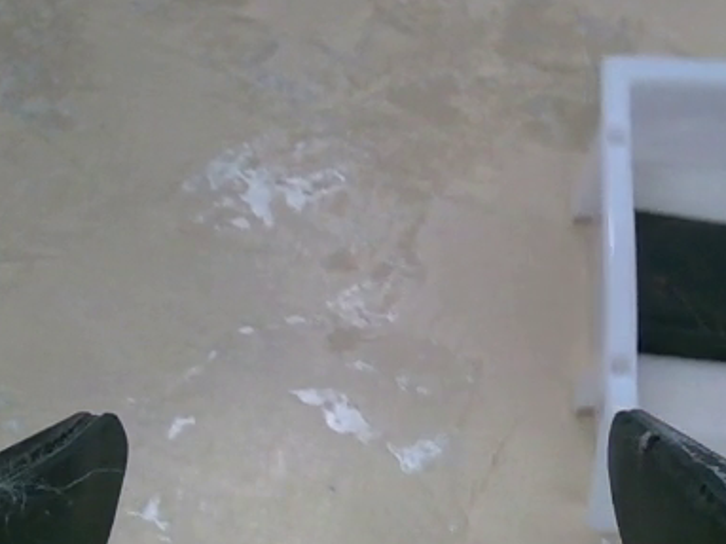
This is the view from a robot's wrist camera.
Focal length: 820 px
Operator: Compute the depth difference, the point at (x=520, y=359) minus the point at (x=649, y=508). In centimeters, please.
Robot: Along the viewing axis, the point at (x=520, y=359) lies beyond the point at (x=649, y=508) by 23.9 centimeters.
Operator: Answer this for the image: the point at (x=251, y=524) closer to the camera than the point at (x=317, y=122)? Yes or no?
Robot: Yes
Operator: Looking at this photo, what's the depth of the point at (x=497, y=537)? In centimeters, please.
Robot: The scene depth at the point at (x=497, y=537) is 33.9 centimeters.
Operator: Can you tell how far the point at (x=304, y=319) is from the camera? In centimeters, please.
Robot: Along the camera's viewing axis, the point at (x=304, y=319) is 37.4 centimeters out.
